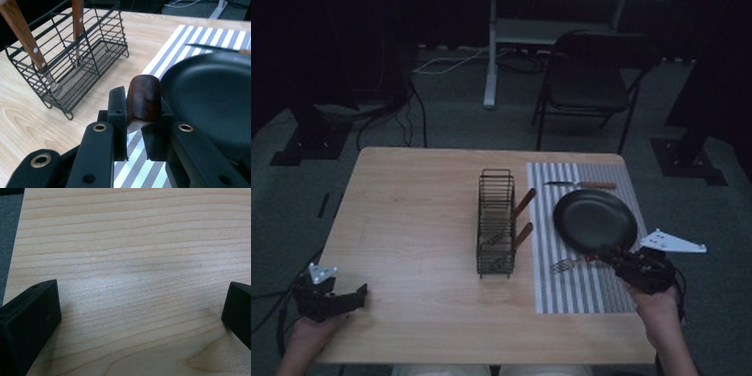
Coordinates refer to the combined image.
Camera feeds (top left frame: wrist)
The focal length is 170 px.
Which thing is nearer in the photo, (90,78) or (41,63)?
(41,63)

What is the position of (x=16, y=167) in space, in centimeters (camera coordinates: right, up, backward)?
(-17.7, -11.9, -26.4)

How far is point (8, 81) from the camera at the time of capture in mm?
428

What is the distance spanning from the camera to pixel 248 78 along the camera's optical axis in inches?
11.66

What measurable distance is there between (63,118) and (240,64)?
0.33 m

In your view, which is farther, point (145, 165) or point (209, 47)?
point (209, 47)

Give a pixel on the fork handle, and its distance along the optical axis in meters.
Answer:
(144, 97), 0.075 meters

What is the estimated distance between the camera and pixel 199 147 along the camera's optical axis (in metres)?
0.06

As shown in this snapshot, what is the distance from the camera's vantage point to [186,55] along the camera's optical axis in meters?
0.38

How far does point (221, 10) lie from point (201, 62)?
5.379 feet

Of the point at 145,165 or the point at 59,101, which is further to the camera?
the point at 59,101

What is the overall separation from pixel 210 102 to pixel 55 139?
0.27 m

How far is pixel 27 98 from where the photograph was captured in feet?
1.22

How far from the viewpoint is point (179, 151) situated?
0.07 meters

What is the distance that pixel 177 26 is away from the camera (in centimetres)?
46.2

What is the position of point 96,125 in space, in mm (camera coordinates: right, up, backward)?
(-12, -13, -73)

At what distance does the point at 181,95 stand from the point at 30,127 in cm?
28.4

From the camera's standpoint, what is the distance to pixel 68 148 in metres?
0.27
